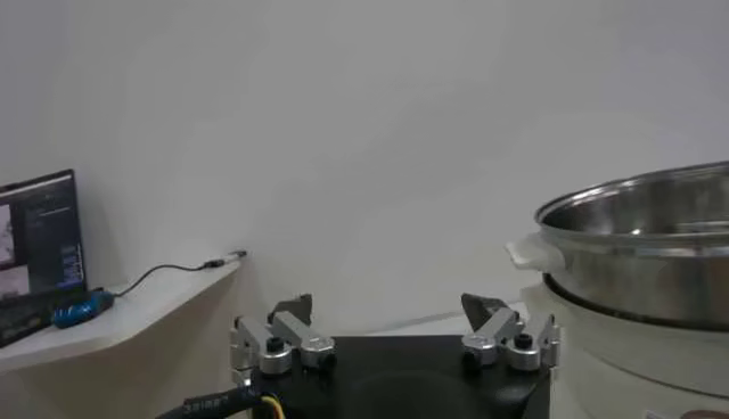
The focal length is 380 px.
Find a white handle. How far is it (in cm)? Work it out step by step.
Position in the image: (535, 255)
Edge pixels: (509, 252), (560, 252)
Span in pixels = 560 - 509 = 51 px
True span ≈ 5.1 cm
Distance = focal length × true span / span in pixels = 380 × 5.1 / 51 = 38.0 cm
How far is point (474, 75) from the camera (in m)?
0.669
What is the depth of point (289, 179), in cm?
73.0
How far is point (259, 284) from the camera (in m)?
0.763
